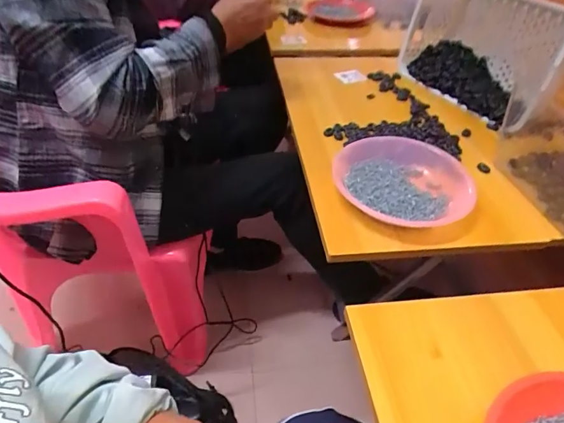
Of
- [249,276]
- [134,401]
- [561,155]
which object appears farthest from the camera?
[249,276]

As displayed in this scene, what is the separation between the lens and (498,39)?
32.96 inches

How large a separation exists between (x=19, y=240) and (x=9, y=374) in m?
0.64

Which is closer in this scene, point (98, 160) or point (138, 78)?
point (138, 78)

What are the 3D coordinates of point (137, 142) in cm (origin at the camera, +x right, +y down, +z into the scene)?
(-23.8, -11.4, 68.9)

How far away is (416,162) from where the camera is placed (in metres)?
0.64

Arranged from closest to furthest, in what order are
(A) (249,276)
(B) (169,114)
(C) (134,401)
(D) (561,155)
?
(C) (134,401), (B) (169,114), (D) (561,155), (A) (249,276)

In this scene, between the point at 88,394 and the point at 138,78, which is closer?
the point at 88,394

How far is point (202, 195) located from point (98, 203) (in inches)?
8.51

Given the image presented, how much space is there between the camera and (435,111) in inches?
30.60

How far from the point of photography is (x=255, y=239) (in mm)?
1107

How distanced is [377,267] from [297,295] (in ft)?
0.71

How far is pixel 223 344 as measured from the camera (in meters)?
0.96

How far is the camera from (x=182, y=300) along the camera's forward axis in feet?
2.69

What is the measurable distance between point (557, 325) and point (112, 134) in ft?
1.91

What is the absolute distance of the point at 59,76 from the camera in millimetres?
503

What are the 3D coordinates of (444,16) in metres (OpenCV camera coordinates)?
(0.335, -0.400, 0.859)

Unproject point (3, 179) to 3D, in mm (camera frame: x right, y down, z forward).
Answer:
(-403, -46, 603)

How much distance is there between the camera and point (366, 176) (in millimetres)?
613

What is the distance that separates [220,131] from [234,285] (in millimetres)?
395

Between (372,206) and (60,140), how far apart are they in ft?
1.46

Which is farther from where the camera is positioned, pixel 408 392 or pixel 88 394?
pixel 408 392

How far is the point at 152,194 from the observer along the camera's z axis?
2.260 ft
